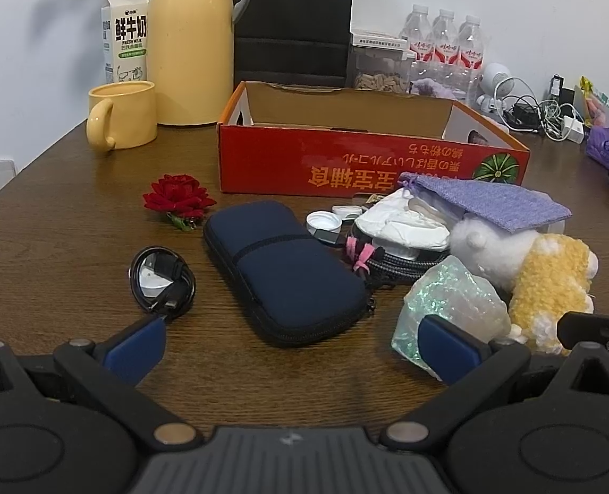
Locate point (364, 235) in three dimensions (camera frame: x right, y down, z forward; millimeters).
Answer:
(47, -9, 308)

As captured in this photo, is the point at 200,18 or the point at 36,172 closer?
the point at 36,172

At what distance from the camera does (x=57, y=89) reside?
2.459 ft

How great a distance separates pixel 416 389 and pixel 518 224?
14.5 centimetres

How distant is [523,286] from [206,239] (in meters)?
0.232

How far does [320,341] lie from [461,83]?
762 mm

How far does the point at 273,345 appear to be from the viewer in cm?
23.5

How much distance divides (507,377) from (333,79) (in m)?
0.702

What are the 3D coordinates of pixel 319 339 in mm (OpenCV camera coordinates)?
(9, 57, 238)

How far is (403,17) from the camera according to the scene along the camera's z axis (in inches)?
28.93

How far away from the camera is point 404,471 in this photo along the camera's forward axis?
0.054 metres

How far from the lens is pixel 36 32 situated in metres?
0.665

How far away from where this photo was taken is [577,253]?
0.237 m

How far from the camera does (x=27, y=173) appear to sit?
1.359 feet

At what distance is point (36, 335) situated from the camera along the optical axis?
8.46 inches

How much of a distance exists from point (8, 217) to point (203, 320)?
0.871 ft

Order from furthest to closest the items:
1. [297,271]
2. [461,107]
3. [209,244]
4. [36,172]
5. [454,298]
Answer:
1. [461,107]
2. [36,172]
3. [209,244]
4. [297,271]
5. [454,298]

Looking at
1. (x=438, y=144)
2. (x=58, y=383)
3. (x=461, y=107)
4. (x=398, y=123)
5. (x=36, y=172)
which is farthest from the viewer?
(x=398, y=123)

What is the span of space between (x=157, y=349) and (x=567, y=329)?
0.191 m

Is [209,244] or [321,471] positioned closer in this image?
[321,471]

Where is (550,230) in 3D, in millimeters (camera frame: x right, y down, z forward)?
(219, -12, 304)

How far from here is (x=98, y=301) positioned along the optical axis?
25.0 centimetres

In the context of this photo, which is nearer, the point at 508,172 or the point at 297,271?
the point at 297,271
